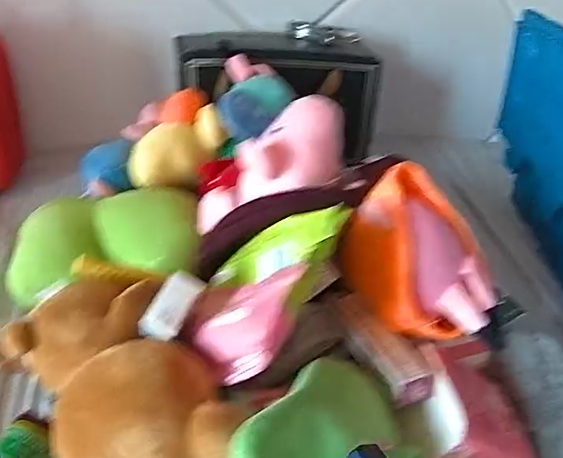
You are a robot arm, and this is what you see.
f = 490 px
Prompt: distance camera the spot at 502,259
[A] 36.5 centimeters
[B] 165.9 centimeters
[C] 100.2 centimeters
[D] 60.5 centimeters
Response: D

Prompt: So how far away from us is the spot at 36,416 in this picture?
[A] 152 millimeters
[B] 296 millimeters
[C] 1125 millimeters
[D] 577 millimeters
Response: B

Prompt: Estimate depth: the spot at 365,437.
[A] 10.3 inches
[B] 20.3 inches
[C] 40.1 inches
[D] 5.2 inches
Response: A

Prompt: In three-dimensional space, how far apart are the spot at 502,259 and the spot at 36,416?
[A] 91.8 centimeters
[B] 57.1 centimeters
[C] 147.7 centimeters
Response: B

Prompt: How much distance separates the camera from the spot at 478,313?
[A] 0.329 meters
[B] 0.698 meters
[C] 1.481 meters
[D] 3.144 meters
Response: A

